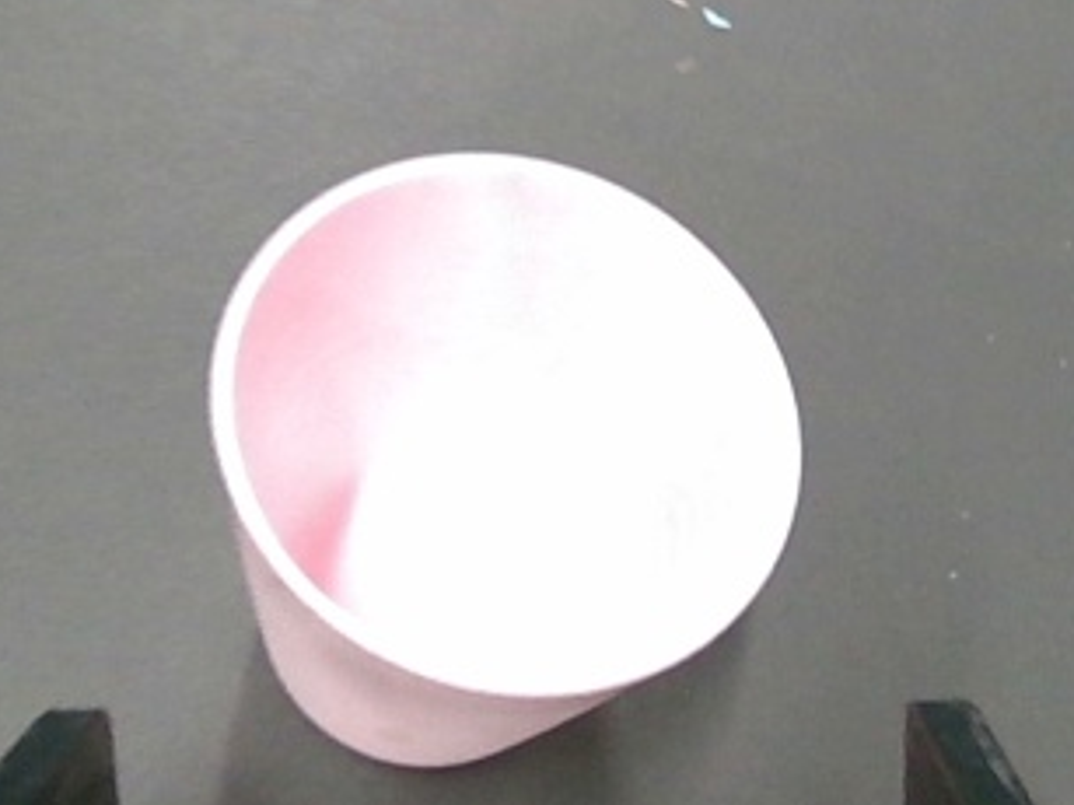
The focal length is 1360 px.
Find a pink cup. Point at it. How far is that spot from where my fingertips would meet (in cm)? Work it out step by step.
Where the fingertips would meet: pixel (517, 797), depth ~ 16.4 cm
Pink cup: pixel (557, 376), depth ~ 22.4 cm
Forward = object depth - fingertip depth = 22.4 - 16.4 = 6.0 cm
Right of the fingertips ~ 0.3 cm
Down from the fingertips ~ -4.7 cm
Distance = sqrt(forward**2 + right**2 + down**2) = sqrt(6.0**2 + 0.3**2 + (-4.7)**2) = 7.6 cm
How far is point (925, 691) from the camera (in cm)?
25.1
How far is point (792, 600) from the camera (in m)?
0.25
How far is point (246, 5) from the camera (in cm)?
29.7
